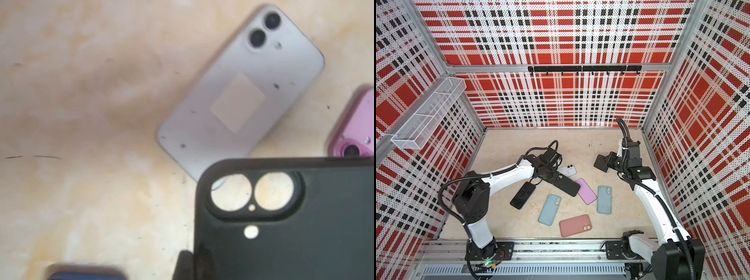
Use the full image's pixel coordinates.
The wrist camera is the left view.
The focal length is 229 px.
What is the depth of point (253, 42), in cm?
18.7
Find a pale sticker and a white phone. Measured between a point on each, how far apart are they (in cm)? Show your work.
Pale sticker: at (238, 102), depth ~ 19.2 cm
White phone: at (279, 75), depth ~ 19.1 cm
Gap in the image plane ~ 4.0 cm
Depth gap = 19.2 - 19.1 = 0.1 cm
Total distance = sqrt(gap in the image plane**2 + depth gap**2) = sqrt(4.0**2 + 0.1**2) = 4.0 cm
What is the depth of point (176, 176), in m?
0.198
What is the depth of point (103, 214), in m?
0.197
